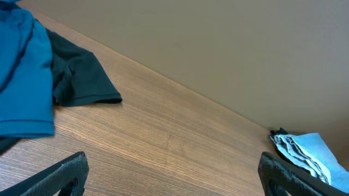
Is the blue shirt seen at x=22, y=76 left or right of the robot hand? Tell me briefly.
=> Left, I think.
